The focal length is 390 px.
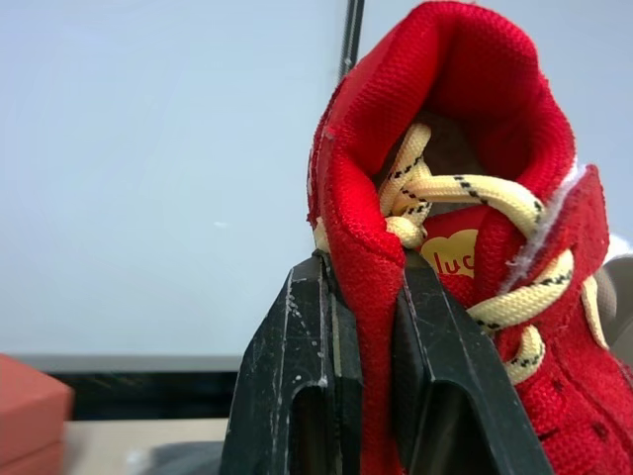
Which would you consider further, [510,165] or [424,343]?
[510,165]

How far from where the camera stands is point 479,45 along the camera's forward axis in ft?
0.242

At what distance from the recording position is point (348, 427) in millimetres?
61

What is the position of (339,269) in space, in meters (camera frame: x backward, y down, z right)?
(-0.072, 0.007, 0.004)

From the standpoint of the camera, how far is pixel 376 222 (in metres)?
0.072

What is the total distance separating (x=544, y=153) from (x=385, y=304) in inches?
1.82

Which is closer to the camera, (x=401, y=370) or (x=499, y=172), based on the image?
(x=401, y=370)

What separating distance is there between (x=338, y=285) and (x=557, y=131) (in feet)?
0.183

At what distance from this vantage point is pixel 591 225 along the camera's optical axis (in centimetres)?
8.0

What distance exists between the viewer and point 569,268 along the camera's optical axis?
7.3 cm

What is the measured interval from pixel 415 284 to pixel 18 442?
355 mm

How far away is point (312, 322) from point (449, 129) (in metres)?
0.058

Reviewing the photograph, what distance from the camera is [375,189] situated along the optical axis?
0.265ft

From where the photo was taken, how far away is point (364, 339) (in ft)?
0.228

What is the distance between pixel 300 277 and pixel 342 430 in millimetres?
28

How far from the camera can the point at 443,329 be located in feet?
0.206

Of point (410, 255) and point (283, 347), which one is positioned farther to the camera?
point (410, 255)

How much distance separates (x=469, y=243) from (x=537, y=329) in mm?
21

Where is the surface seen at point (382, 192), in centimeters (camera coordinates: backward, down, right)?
(-8.9, -0.9, 1.4)

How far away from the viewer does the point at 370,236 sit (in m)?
0.069

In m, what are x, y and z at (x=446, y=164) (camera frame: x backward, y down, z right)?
(-0.096, -0.017, 0.032)
